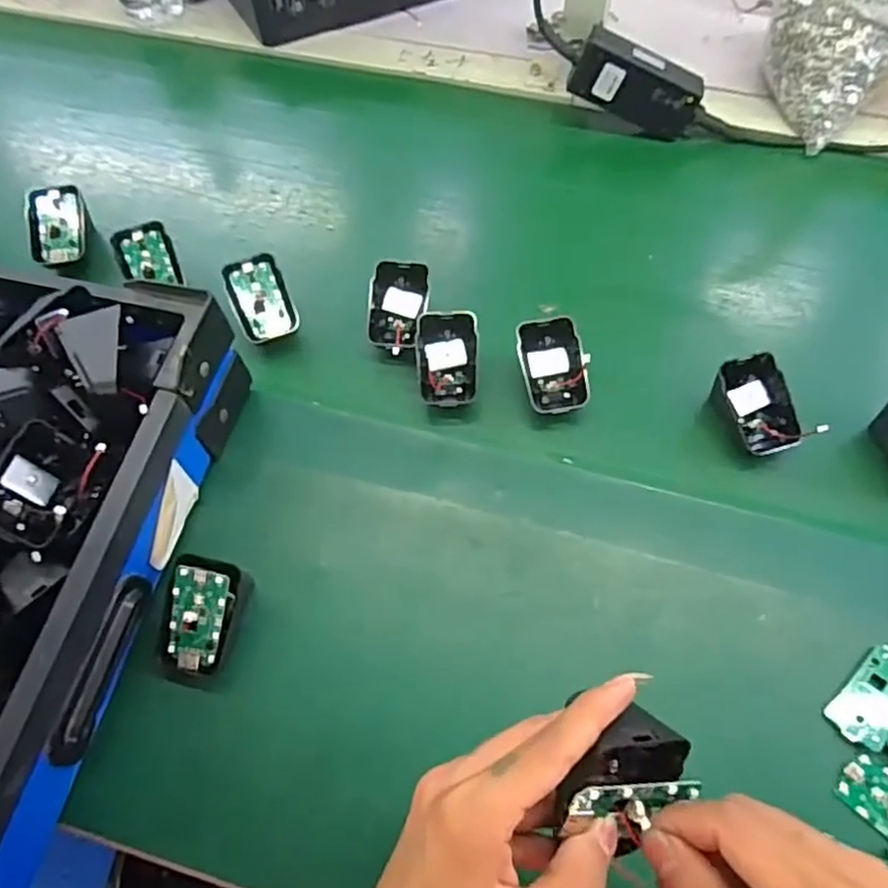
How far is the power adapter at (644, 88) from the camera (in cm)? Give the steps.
Endpoints: (579, 54), (696, 114)
Physical size ≈ 11.9 cm
Apparent size = √((696 − 579)² + (114 − 54)²) = 131 px
Focal length ≈ 670 px
Depth = focal length × physical size / apparent size = 670 × 11.9 / 131 = 60.9 cm
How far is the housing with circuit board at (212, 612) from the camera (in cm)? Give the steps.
Endpoints: (216, 560), (176, 678)
Physical size ≈ 7.4 cm
Apparent size = √((216 − 176)² + (678 − 560)²) = 125 px
Depth = focal length × physical size / apparent size = 670 × 7.4 / 125 = 39.7 cm
